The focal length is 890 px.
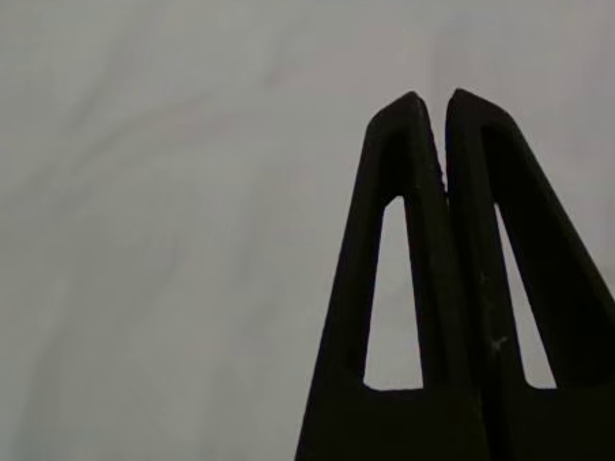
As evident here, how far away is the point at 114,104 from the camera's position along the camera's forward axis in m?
0.37

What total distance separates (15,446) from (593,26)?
0.28m

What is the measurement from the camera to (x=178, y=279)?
0.34 metres

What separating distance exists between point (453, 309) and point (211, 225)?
25.5cm

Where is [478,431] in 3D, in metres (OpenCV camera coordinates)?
(0.015, 0.018, 0.080)

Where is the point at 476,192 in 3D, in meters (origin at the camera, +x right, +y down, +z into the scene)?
(0.021, -0.005, 0.108)

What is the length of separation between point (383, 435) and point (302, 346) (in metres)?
0.24

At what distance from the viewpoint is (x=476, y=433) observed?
0.08 meters

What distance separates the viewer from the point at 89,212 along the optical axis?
13.72 inches

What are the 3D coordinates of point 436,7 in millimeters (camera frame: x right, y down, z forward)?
(56, -97, 378)

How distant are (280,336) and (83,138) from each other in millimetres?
118

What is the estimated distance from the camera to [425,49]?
369 millimetres

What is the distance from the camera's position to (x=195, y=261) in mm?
337

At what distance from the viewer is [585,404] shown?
80mm

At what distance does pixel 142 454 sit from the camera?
0.31 meters

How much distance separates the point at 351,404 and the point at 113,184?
28.2 cm

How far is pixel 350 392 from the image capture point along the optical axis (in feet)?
0.28

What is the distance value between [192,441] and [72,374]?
0.164 feet
